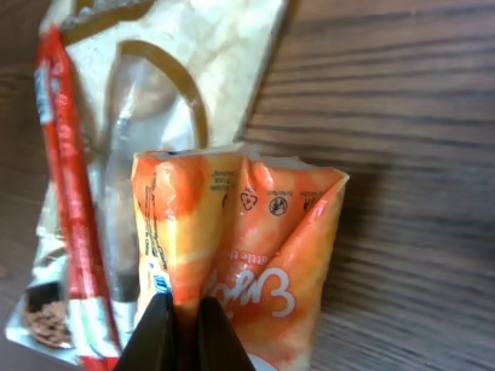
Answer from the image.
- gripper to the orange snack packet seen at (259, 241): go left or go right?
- Right
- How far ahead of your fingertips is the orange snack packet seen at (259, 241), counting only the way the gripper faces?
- 0.010 m
